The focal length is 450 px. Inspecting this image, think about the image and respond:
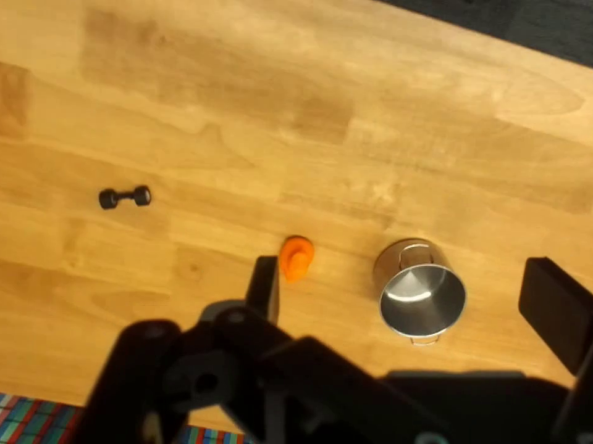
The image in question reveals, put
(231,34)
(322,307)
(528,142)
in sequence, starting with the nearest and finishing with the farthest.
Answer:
(231,34), (528,142), (322,307)

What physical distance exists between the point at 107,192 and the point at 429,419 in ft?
1.626

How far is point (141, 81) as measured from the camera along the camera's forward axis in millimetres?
465

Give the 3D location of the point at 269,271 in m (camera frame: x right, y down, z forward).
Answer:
(-0.008, 0.016, 0.142)

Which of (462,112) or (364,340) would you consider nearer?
(462,112)

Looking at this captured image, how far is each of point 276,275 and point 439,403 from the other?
7.1 cm

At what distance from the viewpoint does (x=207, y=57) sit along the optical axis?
17.83 inches

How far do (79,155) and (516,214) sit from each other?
0.489 meters

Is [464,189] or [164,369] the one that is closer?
[164,369]

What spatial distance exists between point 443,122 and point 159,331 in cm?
43.0

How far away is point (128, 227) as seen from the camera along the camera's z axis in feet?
1.735

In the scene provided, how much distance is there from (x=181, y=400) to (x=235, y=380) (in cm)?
1.4

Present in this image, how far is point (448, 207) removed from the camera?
51.0cm

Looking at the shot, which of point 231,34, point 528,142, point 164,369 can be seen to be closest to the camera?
point 164,369

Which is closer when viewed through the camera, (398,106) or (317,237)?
(398,106)

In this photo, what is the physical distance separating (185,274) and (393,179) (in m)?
0.270

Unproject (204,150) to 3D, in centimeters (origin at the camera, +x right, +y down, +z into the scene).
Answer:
(-9.8, -7.6, 49.0)

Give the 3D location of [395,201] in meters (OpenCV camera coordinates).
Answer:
(0.111, -0.023, 0.507)

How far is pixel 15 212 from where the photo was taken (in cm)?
52.9

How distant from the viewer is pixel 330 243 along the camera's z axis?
530mm

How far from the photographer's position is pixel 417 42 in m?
0.440

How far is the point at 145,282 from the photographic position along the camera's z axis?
0.558 m

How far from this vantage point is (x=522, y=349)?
595 mm
